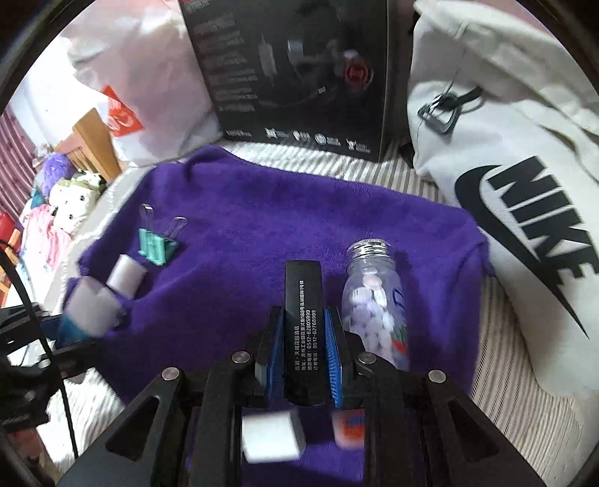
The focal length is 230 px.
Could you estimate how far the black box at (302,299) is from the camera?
Around 12.1 cm.
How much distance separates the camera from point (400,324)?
Estimated at 10.5 cm.
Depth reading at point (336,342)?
Around 8.8 cm.
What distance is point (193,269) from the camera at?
Looks like 17.6 cm.
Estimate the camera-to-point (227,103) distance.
Its depth is about 22.4 cm.
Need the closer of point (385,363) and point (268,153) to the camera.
Point (385,363) is closer.
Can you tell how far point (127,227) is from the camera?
Point (127,227) sits about 19.9 cm away.
